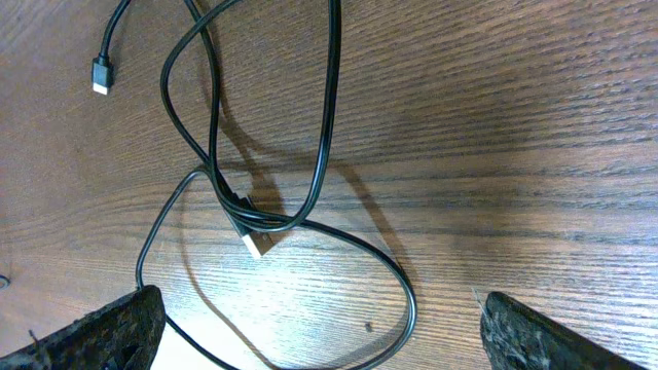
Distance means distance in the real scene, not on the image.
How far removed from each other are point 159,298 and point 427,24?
0.117m

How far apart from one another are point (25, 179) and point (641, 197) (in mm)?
447

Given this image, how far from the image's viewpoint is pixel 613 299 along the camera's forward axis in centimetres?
9.9

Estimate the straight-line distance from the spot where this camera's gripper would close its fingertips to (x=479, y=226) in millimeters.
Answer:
60

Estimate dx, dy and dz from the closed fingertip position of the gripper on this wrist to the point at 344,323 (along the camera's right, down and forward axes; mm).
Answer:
(9, 30, 60)

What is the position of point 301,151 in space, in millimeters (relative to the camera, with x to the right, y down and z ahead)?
(-11, -14, 145)

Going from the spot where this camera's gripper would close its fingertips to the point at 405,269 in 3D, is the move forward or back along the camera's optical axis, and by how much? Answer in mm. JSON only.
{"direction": "forward", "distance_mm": 37}

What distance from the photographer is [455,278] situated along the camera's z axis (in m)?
0.122

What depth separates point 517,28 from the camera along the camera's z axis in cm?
9.6

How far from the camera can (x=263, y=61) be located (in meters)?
0.145

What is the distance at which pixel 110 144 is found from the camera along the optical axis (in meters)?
0.227

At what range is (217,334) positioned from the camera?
0.691 feet

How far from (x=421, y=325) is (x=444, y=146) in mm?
73

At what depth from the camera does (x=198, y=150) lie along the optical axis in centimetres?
17.3

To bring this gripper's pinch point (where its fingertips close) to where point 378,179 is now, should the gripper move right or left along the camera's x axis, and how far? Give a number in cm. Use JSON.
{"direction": "right", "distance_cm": 2.1}

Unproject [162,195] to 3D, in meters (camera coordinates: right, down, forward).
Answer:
(-0.102, 0.008, 0.207)

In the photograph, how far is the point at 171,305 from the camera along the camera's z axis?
0.762 feet

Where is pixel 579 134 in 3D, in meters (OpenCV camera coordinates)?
(0.072, -0.014, 0.094)

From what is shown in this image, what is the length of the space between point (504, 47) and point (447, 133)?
30mm

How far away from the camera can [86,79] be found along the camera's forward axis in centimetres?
22.4

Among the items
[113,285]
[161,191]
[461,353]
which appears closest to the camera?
[461,353]

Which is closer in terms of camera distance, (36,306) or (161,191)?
(161,191)

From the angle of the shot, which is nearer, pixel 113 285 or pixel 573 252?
pixel 573 252

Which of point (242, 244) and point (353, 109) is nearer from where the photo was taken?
point (353, 109)

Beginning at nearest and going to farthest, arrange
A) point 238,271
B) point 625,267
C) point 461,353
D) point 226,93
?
point 625,267 → point 461,353 → point 226,93 → point 238,271

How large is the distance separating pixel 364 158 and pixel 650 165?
0.083 meters

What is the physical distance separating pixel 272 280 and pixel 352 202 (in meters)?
0.066
